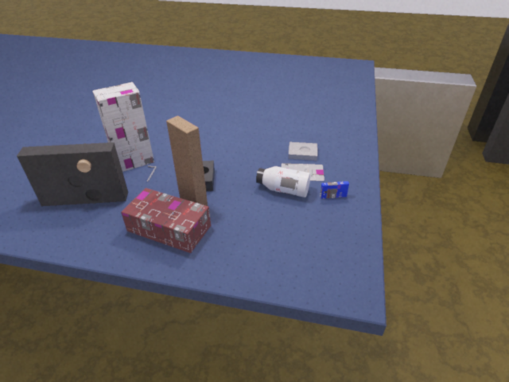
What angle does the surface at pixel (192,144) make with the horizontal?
about 89 degrees
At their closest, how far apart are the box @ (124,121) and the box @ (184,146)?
about 5 inches
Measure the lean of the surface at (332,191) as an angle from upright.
about 0 degrees
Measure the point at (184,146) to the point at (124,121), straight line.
about 8 inches
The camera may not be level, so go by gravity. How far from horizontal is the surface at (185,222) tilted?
about 0 degrees
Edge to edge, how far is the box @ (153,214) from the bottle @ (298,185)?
about 5 inches
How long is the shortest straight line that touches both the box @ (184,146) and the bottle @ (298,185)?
about 4 inches
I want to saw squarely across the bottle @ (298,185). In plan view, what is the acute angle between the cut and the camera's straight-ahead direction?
about 19 degrees
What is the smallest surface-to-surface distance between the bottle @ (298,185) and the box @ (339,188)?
about 1 inch
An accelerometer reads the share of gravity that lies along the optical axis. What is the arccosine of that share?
about 50 degrees
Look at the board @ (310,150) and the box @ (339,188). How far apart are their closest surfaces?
about 5 inches
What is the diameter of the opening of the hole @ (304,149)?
about 1 inch
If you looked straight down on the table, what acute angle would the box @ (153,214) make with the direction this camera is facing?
about 66 degrees
